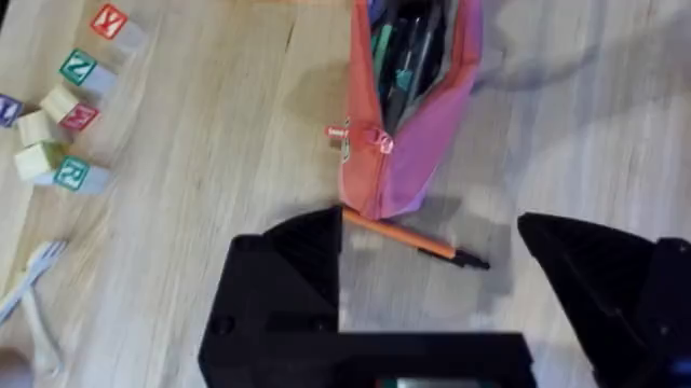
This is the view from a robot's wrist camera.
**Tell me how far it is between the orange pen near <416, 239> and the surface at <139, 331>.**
approximately 28.0 cm

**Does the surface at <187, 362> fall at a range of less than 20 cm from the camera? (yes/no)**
no

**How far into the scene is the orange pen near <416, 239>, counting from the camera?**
approximately 35.9 cm

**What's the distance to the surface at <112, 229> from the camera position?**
approximately 39.5 cm

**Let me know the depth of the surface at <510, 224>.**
approximately 36.2 cm

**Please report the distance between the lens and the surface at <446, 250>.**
approximately 35.5 cm

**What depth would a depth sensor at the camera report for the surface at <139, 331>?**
approximately 38.2 cm

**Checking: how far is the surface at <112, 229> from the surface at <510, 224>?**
approximately 38.6 cm

